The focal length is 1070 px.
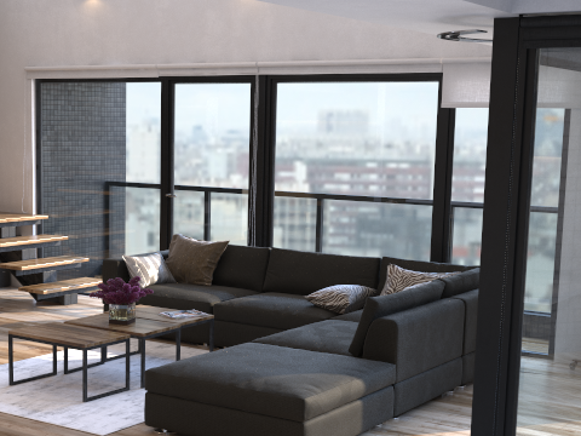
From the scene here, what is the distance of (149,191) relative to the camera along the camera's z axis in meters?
9.71

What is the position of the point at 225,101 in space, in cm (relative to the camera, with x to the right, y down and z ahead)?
(-56, -99, 924)

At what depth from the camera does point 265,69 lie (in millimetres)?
8900

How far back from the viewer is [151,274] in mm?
8340

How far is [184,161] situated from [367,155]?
5.91ft

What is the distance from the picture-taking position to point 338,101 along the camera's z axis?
8.68 meters

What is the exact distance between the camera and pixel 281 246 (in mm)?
9027

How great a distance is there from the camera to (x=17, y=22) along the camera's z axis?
407 inches

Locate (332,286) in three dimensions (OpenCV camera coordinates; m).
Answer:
(0.30, 0.49, 7.73)

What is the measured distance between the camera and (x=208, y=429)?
17.8ft

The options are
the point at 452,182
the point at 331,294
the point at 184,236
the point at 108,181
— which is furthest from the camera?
the point at 108,181

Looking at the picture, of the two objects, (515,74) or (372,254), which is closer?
(515,74)

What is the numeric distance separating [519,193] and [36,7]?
7.11 m

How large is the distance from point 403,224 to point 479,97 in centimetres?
115

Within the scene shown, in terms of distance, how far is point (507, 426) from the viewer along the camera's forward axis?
4.23m

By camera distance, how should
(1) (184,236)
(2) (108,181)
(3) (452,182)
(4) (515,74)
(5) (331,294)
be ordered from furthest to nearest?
(2) (108,181) → (1) (184,236) → (3) (452,182) → (5) (331,294) → (4) (515,74)

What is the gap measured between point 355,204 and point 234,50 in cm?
167

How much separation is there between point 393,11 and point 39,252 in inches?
282

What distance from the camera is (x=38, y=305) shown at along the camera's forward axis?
9.50 metres

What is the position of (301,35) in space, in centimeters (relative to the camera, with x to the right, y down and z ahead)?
(9, -145, 872)

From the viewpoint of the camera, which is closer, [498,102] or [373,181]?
[498,102]

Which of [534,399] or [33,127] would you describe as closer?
[534,399]

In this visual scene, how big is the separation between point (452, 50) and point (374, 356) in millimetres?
2928
